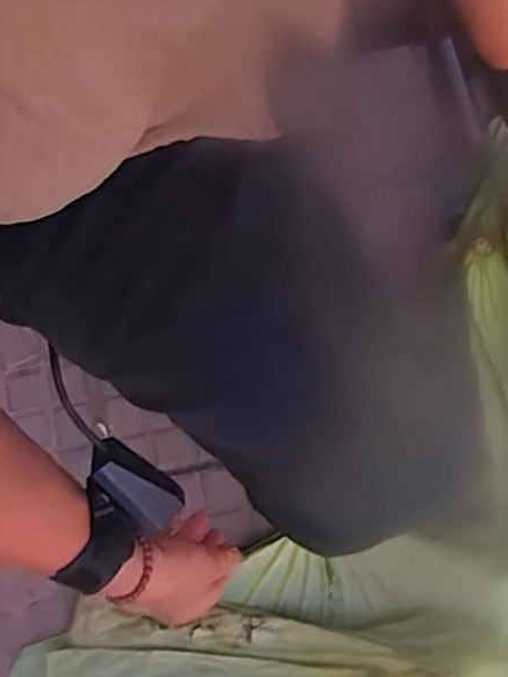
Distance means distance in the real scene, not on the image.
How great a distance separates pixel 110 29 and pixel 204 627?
2.005 feet

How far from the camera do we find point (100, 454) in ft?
1.476

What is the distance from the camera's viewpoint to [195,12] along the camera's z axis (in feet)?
0.958

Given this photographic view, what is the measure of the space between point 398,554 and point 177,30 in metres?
0.568

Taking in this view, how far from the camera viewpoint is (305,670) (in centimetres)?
66.7

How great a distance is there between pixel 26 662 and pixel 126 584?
0.378m

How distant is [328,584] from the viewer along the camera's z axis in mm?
713

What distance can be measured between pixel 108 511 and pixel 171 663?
354 mm

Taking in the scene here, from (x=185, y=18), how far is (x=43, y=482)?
278 mm

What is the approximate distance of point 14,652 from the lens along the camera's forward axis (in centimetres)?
77.3

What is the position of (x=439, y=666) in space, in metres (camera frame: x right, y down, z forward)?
(0.178, 0.305, 0.601)

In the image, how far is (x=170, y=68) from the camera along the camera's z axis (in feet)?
1.009

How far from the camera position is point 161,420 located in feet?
2.592

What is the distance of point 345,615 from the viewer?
71.4 centimetres

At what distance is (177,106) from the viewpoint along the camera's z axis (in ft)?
1.085

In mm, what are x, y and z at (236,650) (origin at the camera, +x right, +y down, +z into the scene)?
(-12, 323, 699)

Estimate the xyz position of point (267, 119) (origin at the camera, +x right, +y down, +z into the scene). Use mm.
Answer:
(10, -131, 378)
